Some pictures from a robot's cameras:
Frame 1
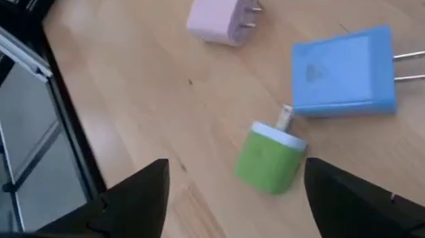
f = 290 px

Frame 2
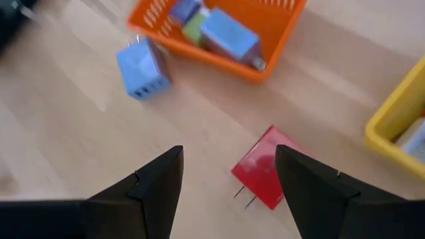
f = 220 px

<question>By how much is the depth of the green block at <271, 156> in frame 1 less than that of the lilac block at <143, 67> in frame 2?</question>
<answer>0.056 m</answer>
